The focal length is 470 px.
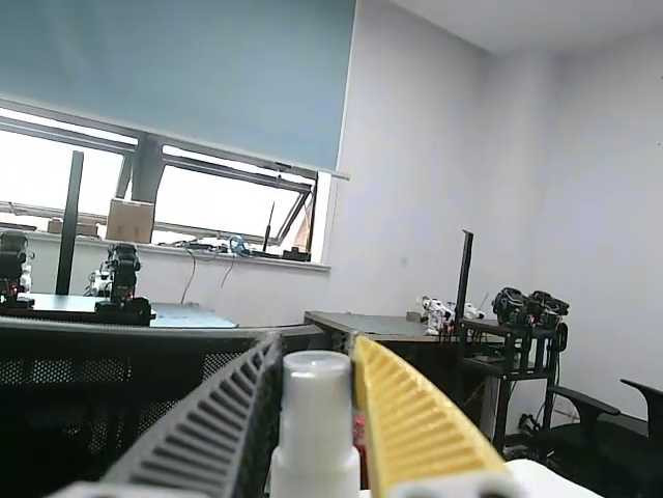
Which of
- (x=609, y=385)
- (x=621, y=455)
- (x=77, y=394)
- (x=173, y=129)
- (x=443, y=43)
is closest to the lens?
(x=77, y=394)

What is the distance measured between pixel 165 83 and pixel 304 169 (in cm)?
79.9

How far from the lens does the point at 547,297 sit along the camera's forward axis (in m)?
2.653

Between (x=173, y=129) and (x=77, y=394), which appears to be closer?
(x=77, y=394)

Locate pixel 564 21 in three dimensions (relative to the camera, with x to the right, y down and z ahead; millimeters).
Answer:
(1366, -1350, 2769)

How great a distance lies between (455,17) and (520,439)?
257.0 cm

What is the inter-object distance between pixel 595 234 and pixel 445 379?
50.08 inches

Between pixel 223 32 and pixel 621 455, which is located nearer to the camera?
pixel 621 455

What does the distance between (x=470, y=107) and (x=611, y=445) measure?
2.186m

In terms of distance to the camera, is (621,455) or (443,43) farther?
(443,43)

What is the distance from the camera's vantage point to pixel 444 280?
118.79 inches

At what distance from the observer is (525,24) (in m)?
2.868

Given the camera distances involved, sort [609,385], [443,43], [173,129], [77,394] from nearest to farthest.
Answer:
[77,394]
[173,129]
[609,385]
[443,43]

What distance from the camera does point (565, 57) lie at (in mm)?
3087

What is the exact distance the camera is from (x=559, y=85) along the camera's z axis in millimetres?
3083

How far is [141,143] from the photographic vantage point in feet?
7.109

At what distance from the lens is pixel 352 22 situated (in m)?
2.651

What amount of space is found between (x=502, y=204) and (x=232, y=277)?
1.866 meters

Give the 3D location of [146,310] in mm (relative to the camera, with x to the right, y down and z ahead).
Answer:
(-461, 151, 1151)

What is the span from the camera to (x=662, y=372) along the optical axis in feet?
7.807

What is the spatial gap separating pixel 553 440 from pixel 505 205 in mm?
1630

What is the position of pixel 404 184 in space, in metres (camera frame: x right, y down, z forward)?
(0.437, -0.400, 2.867)

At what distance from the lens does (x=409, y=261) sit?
2.887 m
